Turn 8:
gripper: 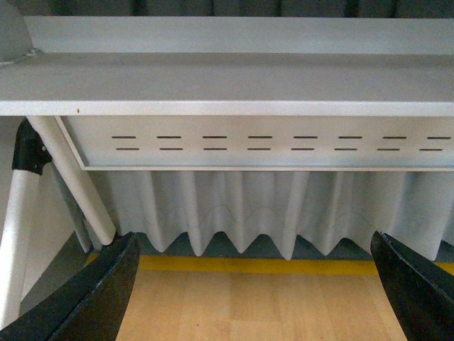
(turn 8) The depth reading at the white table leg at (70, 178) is 554 mm.
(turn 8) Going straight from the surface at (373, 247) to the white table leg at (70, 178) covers 578 mm.
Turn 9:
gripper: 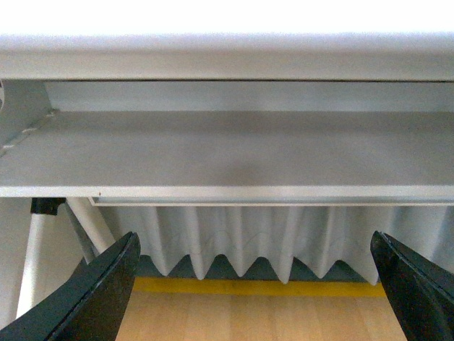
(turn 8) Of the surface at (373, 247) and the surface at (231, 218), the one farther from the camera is the surface at (231, 218).
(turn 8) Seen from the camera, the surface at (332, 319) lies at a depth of 661 mm.
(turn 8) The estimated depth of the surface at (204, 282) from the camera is 741 mm.
